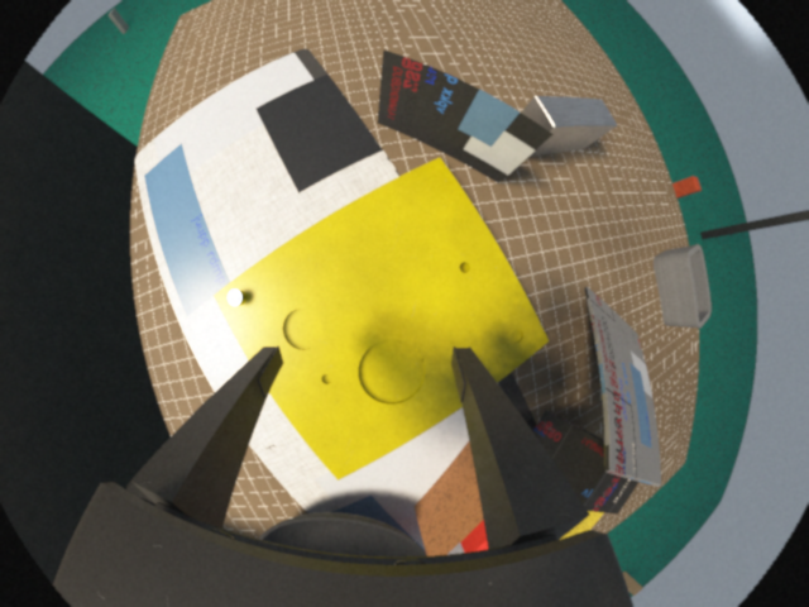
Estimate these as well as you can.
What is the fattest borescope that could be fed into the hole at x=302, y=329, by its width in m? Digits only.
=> 0.03
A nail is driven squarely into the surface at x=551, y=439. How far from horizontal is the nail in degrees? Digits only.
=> 0
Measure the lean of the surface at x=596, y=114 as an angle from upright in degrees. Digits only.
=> 90
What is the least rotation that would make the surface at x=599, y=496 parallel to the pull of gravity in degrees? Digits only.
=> 90
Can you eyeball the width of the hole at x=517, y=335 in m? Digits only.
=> 0.01
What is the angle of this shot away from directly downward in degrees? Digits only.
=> 7
